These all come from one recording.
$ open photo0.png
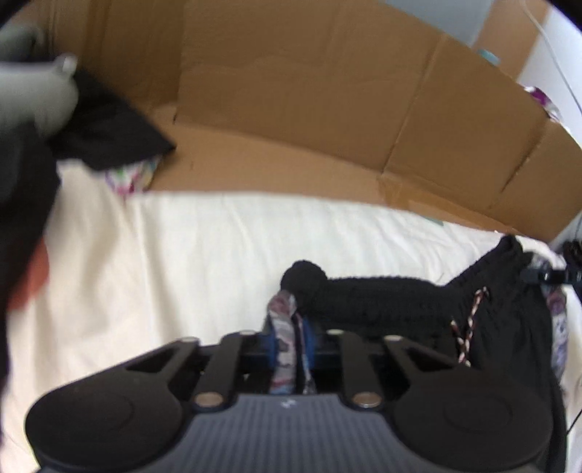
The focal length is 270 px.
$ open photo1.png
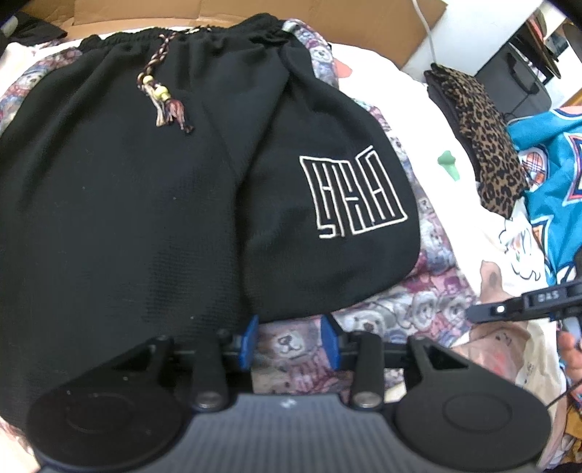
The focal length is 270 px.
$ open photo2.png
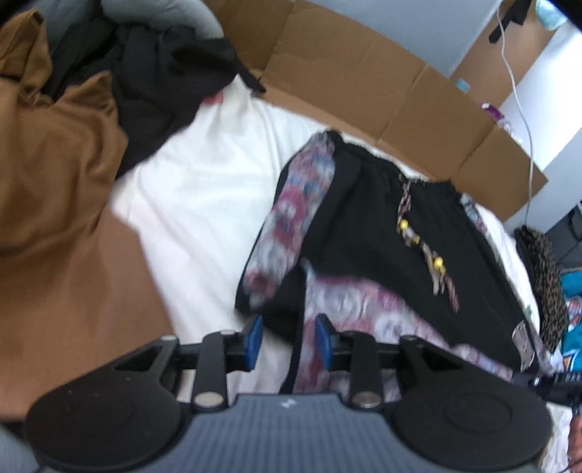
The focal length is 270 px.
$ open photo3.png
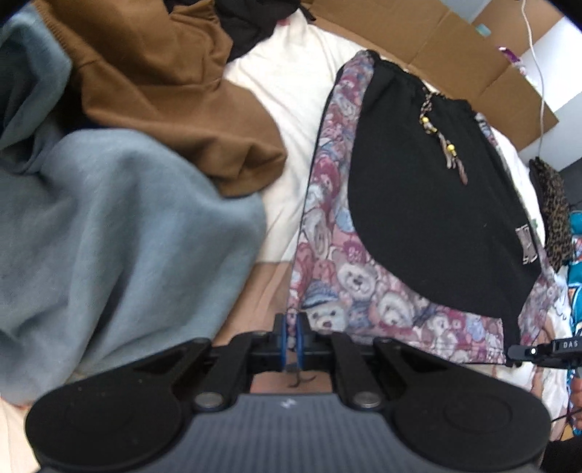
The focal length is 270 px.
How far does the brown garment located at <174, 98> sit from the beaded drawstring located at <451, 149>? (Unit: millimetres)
409
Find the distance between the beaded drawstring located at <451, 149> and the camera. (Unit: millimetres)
365
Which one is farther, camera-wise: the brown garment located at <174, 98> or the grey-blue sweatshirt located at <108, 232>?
brown garment
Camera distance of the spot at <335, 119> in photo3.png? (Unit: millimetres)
256
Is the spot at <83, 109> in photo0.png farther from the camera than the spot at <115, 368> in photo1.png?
yes
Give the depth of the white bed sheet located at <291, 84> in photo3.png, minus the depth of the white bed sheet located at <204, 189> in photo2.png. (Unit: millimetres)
67
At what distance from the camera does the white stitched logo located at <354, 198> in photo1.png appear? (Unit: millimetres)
228
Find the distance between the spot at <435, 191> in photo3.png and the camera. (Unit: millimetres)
330
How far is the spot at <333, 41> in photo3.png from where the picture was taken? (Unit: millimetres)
392
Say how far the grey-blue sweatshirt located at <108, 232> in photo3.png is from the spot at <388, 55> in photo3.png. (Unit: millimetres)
707
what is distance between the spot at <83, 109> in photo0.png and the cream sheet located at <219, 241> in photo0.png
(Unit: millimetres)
221
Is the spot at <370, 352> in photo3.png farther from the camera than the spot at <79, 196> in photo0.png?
no
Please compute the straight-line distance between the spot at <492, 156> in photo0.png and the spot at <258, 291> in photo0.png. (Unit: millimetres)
375
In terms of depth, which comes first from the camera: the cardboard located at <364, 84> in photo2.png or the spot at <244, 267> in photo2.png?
spot at <244, 267> in photo2.png
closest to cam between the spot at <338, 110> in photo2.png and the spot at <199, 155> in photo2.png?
spot at <199, 155> in photo2.png
